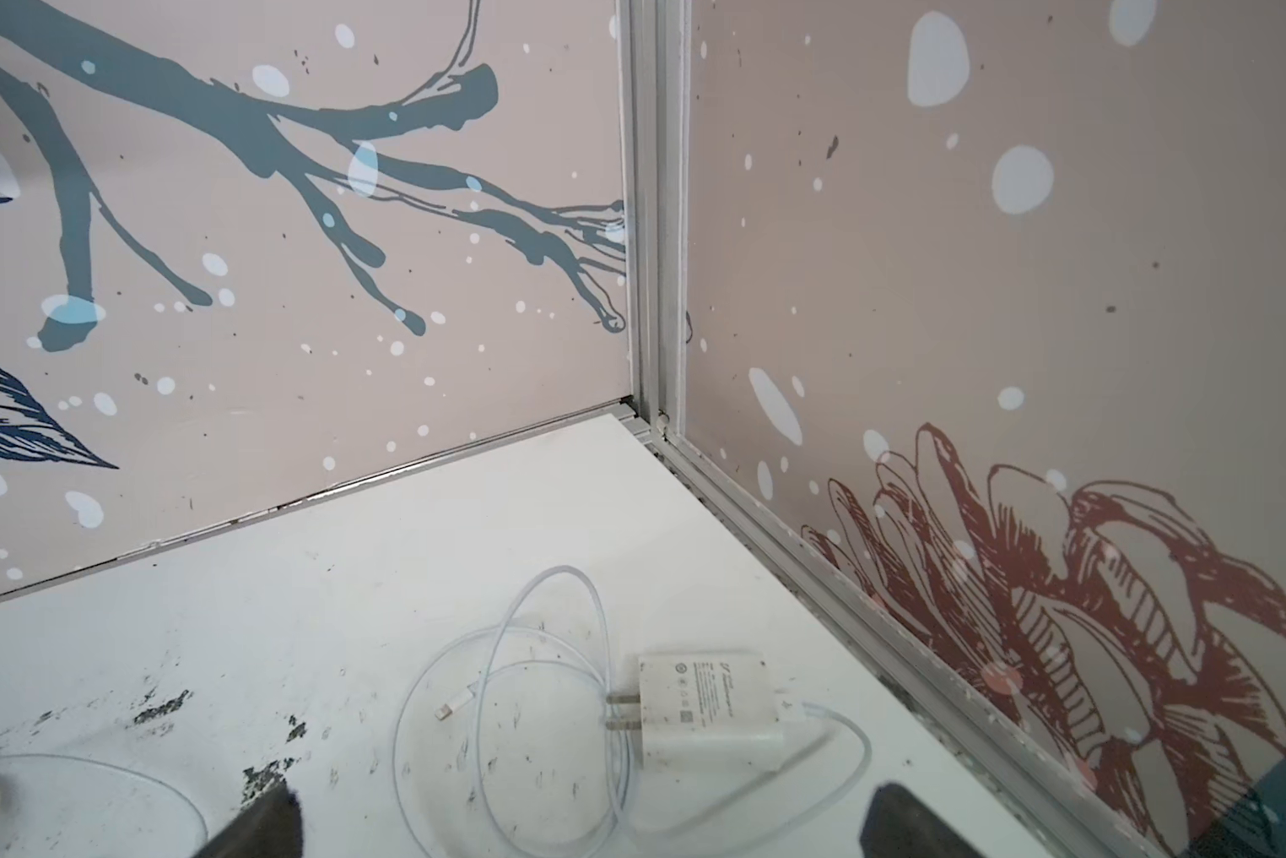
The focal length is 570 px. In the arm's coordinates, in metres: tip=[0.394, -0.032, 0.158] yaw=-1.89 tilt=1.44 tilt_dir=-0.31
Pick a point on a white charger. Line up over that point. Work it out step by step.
White charger: at (709, 713)
Where the gripper would land: below the picture
Offset right in the picture ≈ 0.048 m
Offset up in the picture ≈ 0.099 m
Picture right, in the arm's axes = (cos(yaw), sin(yaw)) = (cos(-1.89), sin(-1.89)) = (-0.314, -0.949)
Picture up, in the arm's axes = (-sin(yaw), cos(yaw)) = (0.949, -0.314)
Move = offset right × picture right + offset up × picture up = 0.048 × (-0.314, -0.949) + 0.099 × (0.949, -0.314) = (0.079, -0.077) m
Goal = tip + move = (0.394, -0.032) + (0.079, -0.077) = (0.473, -0.109) m
Length of the move = √(0.079² + (-0.077)²) = 0.110 m
Lined up to begin with (within 0.02 m)? 0.110 ≥ 0.02, so no
